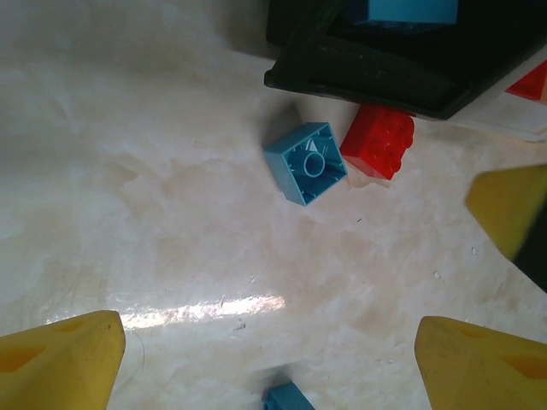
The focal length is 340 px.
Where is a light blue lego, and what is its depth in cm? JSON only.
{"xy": [304, 160], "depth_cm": 16.9}
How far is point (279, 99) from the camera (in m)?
0.179
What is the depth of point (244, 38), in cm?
16.3
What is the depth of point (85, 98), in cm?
13.7
